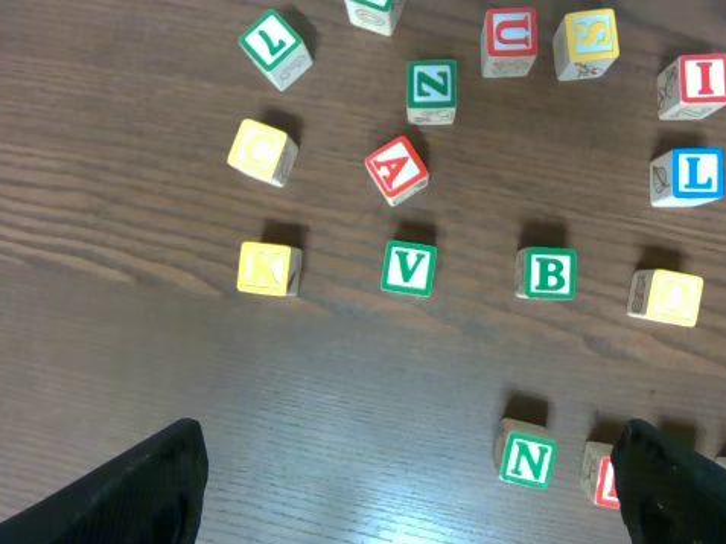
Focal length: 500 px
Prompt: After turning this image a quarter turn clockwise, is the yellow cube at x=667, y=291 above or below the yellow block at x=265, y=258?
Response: Below.

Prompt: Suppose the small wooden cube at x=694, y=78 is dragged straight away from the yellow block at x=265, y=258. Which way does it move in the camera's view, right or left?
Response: Right.

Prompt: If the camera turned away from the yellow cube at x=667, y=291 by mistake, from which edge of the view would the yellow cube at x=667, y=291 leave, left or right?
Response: Right.

